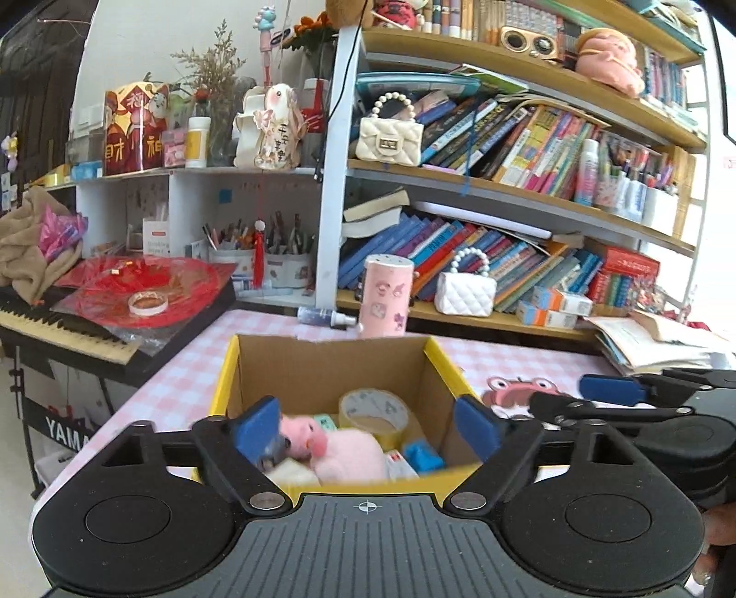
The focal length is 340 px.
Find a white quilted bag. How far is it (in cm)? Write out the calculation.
Position in the image: (465, 292)
Edges: (462, 315), (472, 247)
Span in pixels = √((472 − 462)² + (315 − 247)²) = 69 px
True span ≈ 14.8 cm
Depth = focal length × true span ÷ span in pixels = 340 × 14.8 ÷ 69 = 72.9 cm
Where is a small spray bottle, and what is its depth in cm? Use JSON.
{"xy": [322, 316], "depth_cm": 67.7}
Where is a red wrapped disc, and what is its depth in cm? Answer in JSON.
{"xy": [192, 284], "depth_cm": 64.0}
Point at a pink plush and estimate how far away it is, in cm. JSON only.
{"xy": [345, 453], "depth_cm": 28.1}
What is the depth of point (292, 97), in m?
0.567
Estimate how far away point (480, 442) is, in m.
0.114
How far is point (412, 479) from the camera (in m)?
0.211
